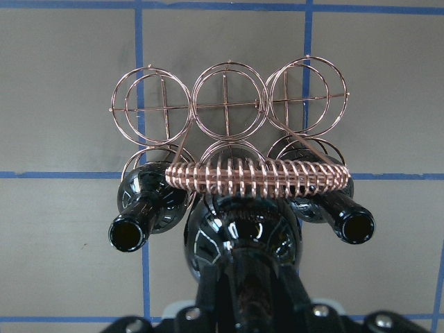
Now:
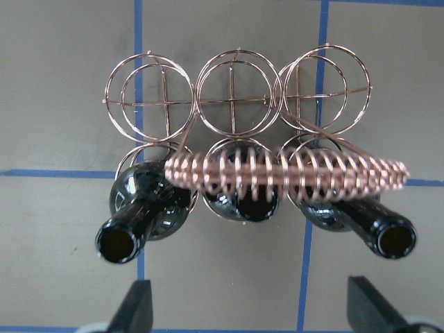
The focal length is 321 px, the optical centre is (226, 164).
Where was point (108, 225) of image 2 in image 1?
[118, 219]
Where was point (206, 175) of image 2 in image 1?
[195, 180]
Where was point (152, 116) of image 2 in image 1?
[153, 121]
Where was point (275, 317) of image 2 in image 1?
hidden
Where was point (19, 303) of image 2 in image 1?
[35, 294]
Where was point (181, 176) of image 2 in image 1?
[177, 180]
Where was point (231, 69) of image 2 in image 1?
[224, 76]
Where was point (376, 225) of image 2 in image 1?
[341, 216]
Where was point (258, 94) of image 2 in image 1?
[250, 98]
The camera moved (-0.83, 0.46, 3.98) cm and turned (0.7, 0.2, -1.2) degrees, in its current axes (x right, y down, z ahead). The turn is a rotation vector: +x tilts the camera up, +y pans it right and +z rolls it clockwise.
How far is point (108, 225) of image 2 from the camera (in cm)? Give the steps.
In image 1: (118, 219)
Lens distortion: small
Without the rotation = (118, 219) rotated by (-0.7, -0.2, 1.2) degrees = (115, 221)
Shift in x = 115 - 108 = 7 px, too small to triangulate
Estimated depth: about 18.8 cm
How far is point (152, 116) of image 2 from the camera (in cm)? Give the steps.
In image 1: (153, 121)
Lens distortion: small
Without the rotation = (153, 121) rotated by (-0.7, -0.2, 1.2) degrees = (153, 123)
Shift in y = 123 - 116 = 7 px, too small to triangulate
Estimated depth: about 42.7 cm
